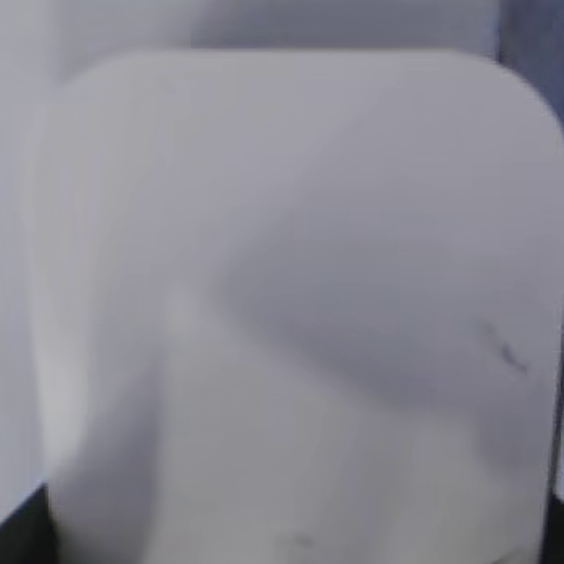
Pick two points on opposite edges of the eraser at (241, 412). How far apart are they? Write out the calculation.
True size ≈ 5.9 cm
Opposite edges: (42, 412), (553, 412)
Size in pixels = 553 - 42 = 511 px
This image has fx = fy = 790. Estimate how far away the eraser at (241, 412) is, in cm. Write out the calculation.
Depth = focal length · true size / size in pixels = 790 · 5.9 / 511 = 9.1 cm
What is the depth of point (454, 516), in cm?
9.4
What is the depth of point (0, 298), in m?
0.126
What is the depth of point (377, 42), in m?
0.107
